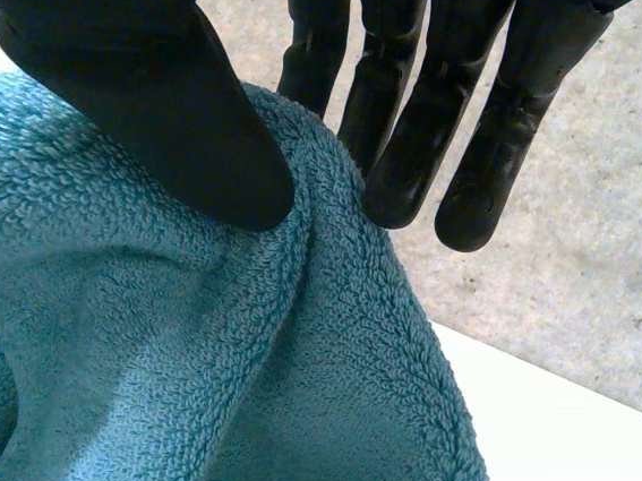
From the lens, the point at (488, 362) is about 57.8 centimeters away.
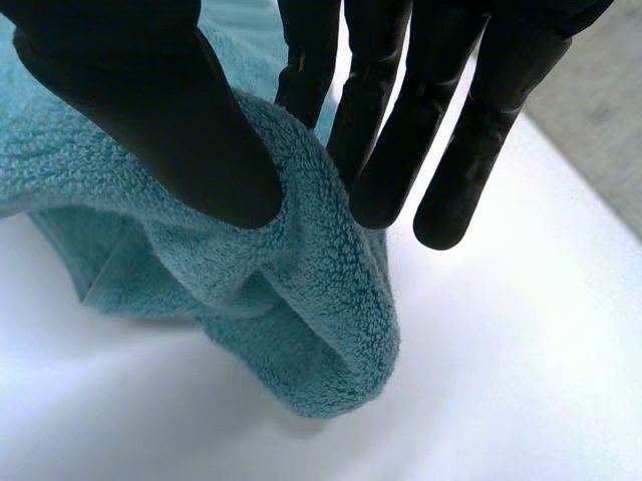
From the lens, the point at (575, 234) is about 51.8 centimeters away.
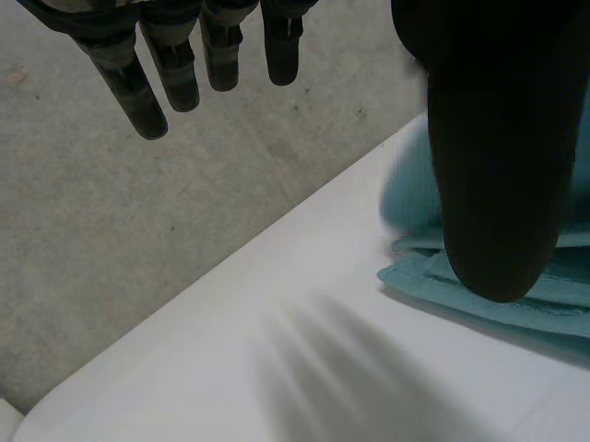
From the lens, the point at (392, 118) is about 74.7 centimeters away.
